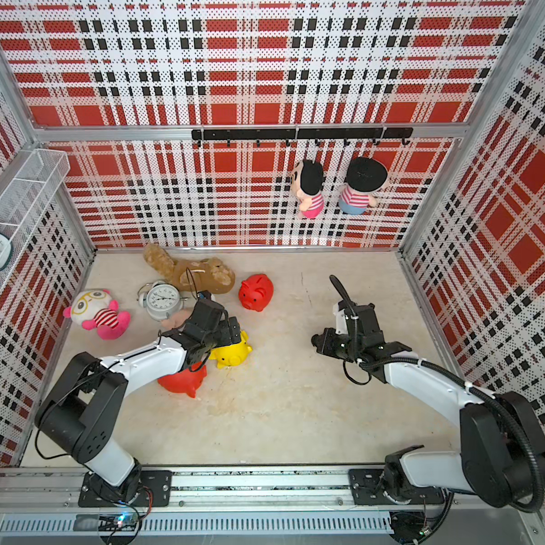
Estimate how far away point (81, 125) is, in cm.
91.1
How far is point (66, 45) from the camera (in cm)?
76.9
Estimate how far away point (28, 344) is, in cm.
91.5
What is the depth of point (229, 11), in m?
0.723
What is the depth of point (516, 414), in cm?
44.1
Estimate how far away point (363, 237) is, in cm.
124.8
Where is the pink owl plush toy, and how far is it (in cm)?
(96, 309), 99.4 cm
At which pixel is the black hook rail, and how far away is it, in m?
(375, 134), 0.903 m
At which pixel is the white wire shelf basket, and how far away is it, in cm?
(16, 213), 80.2 cm
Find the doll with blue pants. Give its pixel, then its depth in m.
(364, 176), 0.941 m
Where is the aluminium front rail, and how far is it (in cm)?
(262, 503), 74.2 cm
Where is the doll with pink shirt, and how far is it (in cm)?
(307, 177), 98.6 cm
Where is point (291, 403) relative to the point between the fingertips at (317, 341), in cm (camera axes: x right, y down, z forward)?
-7.8, 15.7, -3.3
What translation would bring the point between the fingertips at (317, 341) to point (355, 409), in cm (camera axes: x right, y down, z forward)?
8.8, 16.9, -4.6
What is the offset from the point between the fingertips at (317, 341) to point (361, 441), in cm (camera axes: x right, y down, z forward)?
8.6, 23.1, -8.8
